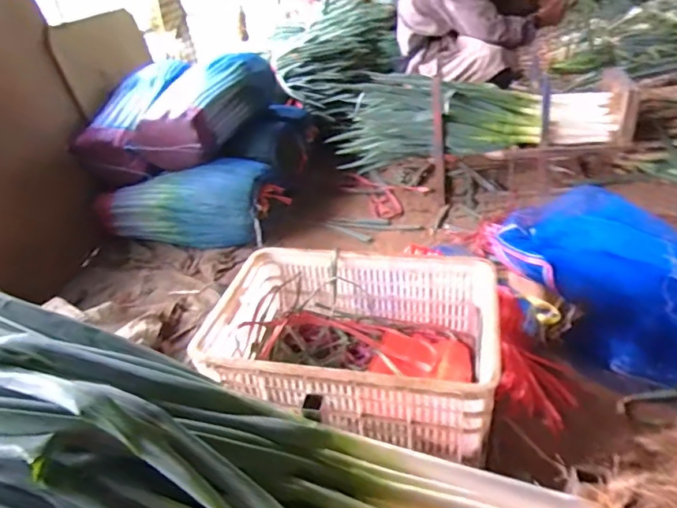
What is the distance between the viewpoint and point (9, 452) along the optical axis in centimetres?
44.2

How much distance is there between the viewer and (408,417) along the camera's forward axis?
822mm

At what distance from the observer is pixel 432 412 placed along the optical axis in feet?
2.630

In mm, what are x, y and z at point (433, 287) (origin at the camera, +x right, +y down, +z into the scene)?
(199, 70, 1053)

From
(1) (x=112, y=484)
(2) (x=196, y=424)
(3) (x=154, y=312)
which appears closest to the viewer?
(1) (x=112, y=484)

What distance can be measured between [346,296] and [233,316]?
25.5 centimetres

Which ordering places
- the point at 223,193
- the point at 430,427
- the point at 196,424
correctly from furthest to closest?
the point at 223,193 > the point at 430,427 > the point at 196,424

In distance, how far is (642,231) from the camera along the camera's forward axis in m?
1.095

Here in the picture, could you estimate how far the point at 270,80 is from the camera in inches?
78.18

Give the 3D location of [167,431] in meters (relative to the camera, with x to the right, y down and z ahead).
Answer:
(-0.167, 0.173, 0.490)

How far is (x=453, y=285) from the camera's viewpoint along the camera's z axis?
3.409 ft

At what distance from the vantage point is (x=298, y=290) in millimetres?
1137

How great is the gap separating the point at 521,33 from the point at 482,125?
50.1cm

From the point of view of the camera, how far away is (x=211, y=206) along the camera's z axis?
158.8 centimetres

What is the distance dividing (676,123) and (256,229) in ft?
4.780

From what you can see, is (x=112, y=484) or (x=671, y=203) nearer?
(x=112, y=484)

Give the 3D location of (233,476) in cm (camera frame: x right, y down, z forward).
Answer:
(-10.0, 21.4, 48.3)

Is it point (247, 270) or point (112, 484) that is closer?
point (112, 484)

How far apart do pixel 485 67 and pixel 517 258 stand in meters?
0.958

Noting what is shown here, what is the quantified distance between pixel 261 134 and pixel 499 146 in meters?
0.811

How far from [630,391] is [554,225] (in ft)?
1.254

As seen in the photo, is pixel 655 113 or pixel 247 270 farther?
pixel 655 113

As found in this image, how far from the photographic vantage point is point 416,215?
176.8 cm
